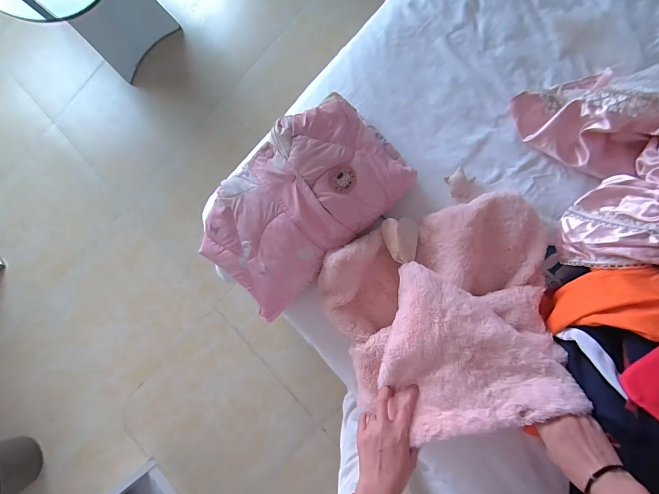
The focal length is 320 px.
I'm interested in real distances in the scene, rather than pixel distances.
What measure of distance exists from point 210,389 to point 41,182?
3.640 feet

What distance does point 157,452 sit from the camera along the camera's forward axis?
3.968ft

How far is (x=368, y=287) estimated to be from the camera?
0.609 m

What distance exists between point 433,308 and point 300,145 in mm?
350

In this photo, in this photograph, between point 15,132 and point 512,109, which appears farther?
point 15,132

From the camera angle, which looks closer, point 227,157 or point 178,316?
point 178,316

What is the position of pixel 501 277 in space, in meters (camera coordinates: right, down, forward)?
(0.307, 0.055, 0.574)

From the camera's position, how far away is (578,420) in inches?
17.03

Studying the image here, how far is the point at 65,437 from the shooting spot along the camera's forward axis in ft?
4.042

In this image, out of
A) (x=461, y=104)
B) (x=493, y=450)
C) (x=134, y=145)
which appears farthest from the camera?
(x=134, y=145)

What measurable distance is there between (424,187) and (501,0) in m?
0.395

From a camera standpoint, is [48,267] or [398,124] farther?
[48,267]

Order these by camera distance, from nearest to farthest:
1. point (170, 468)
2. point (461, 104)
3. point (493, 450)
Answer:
point (493, 450) < point (461, 104) < point (170, 468)

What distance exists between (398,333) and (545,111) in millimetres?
495

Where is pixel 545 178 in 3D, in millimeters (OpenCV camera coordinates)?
(409, -130, 615)

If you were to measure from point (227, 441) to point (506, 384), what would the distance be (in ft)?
3.699

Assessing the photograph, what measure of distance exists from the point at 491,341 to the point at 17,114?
188.5 centimetres

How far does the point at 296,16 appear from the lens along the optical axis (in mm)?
1250

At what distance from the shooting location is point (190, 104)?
1.302 m

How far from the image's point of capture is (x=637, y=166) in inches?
21.53

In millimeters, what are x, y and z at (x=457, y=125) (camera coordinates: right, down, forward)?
(255, -240, 643)

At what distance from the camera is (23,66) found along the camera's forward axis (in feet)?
4.277

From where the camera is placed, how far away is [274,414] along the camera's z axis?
121.4 cm
